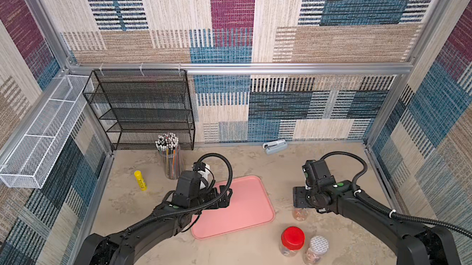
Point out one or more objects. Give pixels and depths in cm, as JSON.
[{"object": "grey stapler", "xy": [275, 147], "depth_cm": 118.9}, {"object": "red lid candy jar", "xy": [291, 242], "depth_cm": 82.5}, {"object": "pink plastic tray", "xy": [250, 198], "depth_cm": 104.2}, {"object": "patterned lid candy jar", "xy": [319, 245], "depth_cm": 80.5}]
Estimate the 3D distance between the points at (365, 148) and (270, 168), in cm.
47.2
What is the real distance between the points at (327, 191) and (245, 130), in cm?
63.5
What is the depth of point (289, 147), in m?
1.215
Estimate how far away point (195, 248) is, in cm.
92.9
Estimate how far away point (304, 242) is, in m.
0.860
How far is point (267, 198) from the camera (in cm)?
103.5
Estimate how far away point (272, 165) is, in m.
1.152
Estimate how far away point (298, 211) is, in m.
0.961
